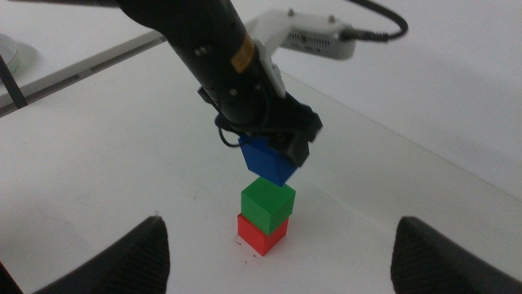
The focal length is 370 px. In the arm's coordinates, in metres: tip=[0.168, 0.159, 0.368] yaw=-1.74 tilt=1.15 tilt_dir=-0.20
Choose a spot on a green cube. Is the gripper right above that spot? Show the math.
Green cube: at (267, 198)
Spot straight below the gripper: below the image
Offset right in the image ≈ 0.019 m
Offset up in the image ≈ 0.220 m
Image right, in the arm's axes = (cos(yaw), sin(yaw)) = (cos(-1.74), sin(-1.74)) = (-0.168, -0.986)
Image up, in the arm's axes = (-sin(yaw), cos(yaw)) = (0.986, -0.168)
Move = offset right · image right + offset up · image up = 0.019 · (-0.168, -0.986) + 0.220 · (0.986, -0.168) = (0.214, -0.056) m
New position = tip + move = (0.168, 0.159) + (0.214, -0.056) = (0.382, 0.103) m
Length of the move = √(0.214² + (-0.056)²) = 0.221 m
Lined up (within 0.02 m)? 0.221 ≥ 0.02, so no
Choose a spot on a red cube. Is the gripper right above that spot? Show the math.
Red cube: at (262, 242)
Spot straight below the gripper: below the image
Offset right in the image ≈ 0.018 m
Offset up in the image ≈ 0.201 m
Image right, in the arm's axes = (cos(yaw), sin(yaw)) = (cos(-1.74), sin(-1.74)) = (-0.168, -0.986)
Image up, in the arm's axes = (-sin(yaw), cos(yaw)) = (0.986, -0.168)
Move = offset right · image right + offset up · image up = 0.018 · (-0.168, -0.986) + 0.201 · (0.986, -0.168) = (0.195, -0.052) m
New position = tip + move = (0.168, 0.159) + (0.195, -0.052) = (0.363, 0.107) m
Length of the move = √(0.195² + (-0.052)²) = 0.202 m
Lined up (within 0.02 m)? 0.202 ≥ 0.02, so no
